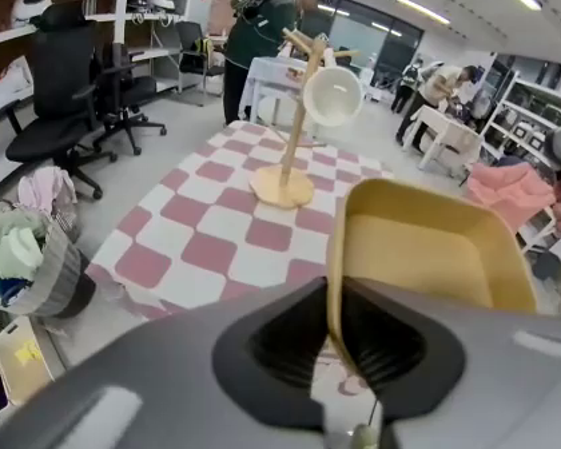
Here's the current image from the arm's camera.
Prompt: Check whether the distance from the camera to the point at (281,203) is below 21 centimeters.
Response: No.

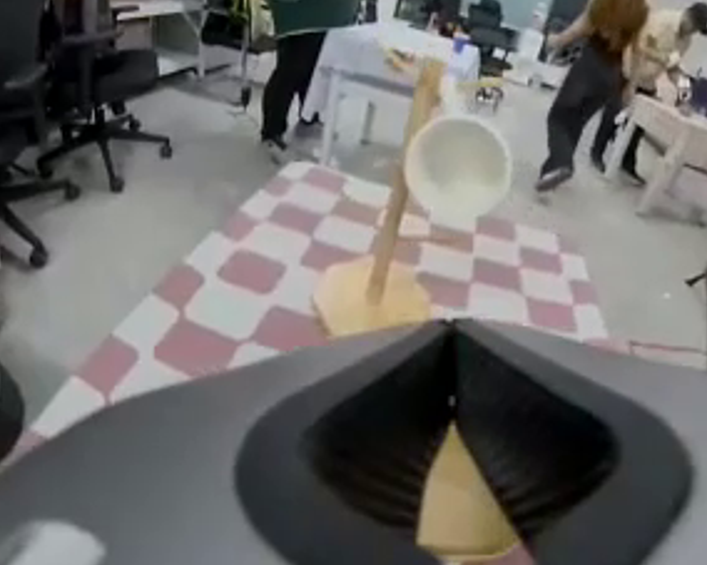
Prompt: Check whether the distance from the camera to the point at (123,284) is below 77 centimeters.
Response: No.

